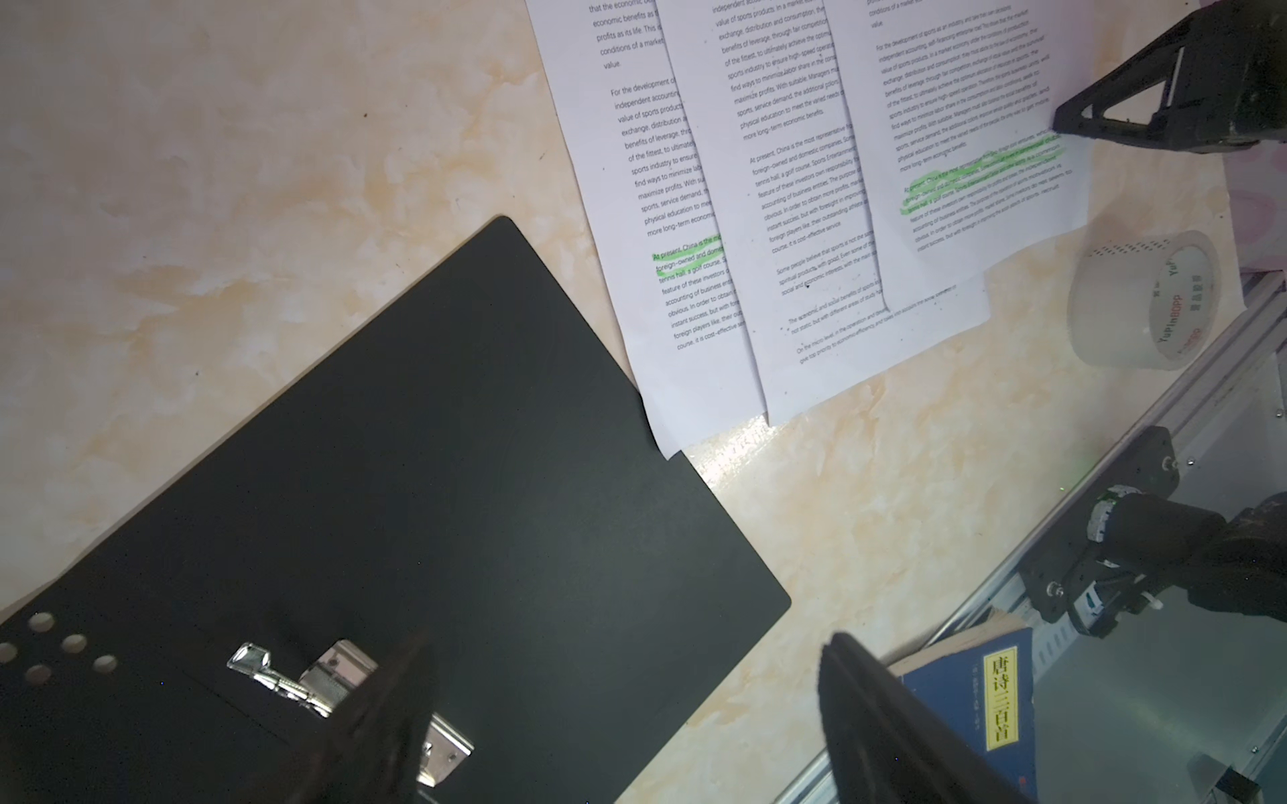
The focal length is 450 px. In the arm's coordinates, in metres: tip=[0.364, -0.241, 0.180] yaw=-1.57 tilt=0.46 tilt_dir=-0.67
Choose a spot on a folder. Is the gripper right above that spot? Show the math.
Folder: pixel (417, 487)
Where the gripper would land: (534, 464)
Gap right in the picture ≈ -0.061 m
Gap up in the picture ≈ -0.007 m
Picture right, in the arm's axes = (cos(yaw), sin(yaw)) = (cos(-1.57), sin(-1.57)) = (0.001, -1.000)
Picture up, in the arm's axes = (-sin(yaw), cos(yaw)) = (1.000, 0.001)
Move = gap right · picture right + gap up · picture up = -0.061 · (0.001, -1.000) + (-0.007) · (1.000, 0.001) = (-0.007, 0.061) m
New position = tip + move = (0.364, -0.241) + (-0.007, 0.061) = (0.357, -0.180) m
Distance to move = √((-0.007)² + 0.061²) = 0.061 m
Lined up (within 0.02 m)? 0.061 ≥ 0.02, so no
